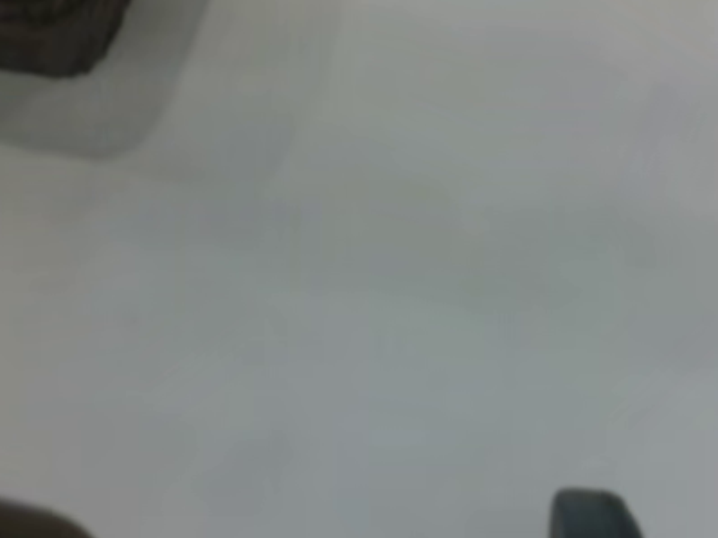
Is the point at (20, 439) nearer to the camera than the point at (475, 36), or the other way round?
the point at (20, 439)
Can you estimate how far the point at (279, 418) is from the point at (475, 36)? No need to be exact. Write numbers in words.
two hundred ten millimetres
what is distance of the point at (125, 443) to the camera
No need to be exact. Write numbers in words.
four hundred fifty-four millimetres
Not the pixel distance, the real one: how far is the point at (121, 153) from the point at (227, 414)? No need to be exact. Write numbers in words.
one hundred thirty-five millimetres
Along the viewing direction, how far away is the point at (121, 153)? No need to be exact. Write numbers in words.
five hundred seven millimetres
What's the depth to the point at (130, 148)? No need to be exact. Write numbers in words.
five hundred eight millimetres
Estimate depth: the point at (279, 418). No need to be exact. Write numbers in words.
four hundred fifty-eight millimetres
